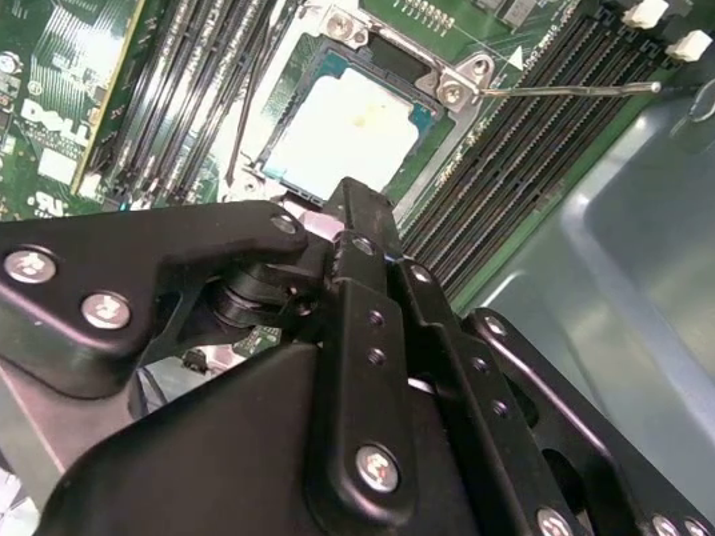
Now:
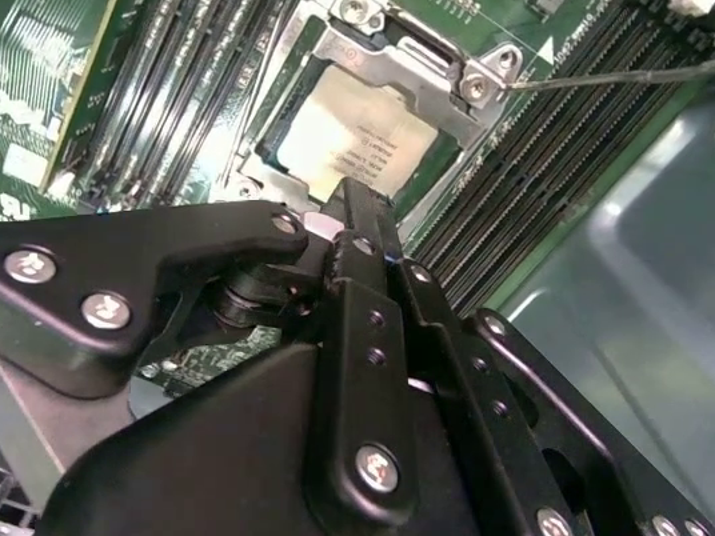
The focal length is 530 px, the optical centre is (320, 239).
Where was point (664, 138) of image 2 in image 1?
[628, 133]
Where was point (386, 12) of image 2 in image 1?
[369, 29]
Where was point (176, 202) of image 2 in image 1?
[189, 196]
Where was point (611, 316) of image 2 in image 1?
[573, 296]
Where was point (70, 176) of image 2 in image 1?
[97, 176]
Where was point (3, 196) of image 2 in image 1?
[39, 194]
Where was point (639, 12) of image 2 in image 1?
[598, 24]
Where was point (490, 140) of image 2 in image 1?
[467, 138]
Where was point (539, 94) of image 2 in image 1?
[510, 97]
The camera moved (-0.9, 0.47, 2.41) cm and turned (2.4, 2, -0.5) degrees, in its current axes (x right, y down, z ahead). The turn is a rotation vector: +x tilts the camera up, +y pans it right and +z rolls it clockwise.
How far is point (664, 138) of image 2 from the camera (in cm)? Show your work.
Match in image 1: (628, 133)
Lens distortion: small
With the camera's turn undone = (628, 133) rotated by (-2.4, -2, 0.5) degrees = (602, 160)
Parallax in x = 602 - 664 = -62 px
Pixels from centre = 602 - 320 = 282 px
Depth = (focal length * move right - pixels from centre * move ahead) / parallax = (530 * (-0.9) - 282 * 2.41) / (-62) = (-477 - 679.62) / (-62) = -1156.62 / (-62) = 18.7 cm
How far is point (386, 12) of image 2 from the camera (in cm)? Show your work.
Match in image 1: (369, 29)
Lens distortion: small
With the camera's turn undone = (369, 29) rotated by (-2.4, -2, 0.5) degrees = (351, 55)
Parallax in y = 55 - 12 = 43 px
Pixels from centre = 55 - 239 = -184 px
Depth = (focal length * move down - pixels from centre * move ahead) / parallax = (530 * 0.47 - (-184) * 2.41) / 43 = (249.1 - (-443.44)) / 43 = 692.54 / 43 = 16.1 cm
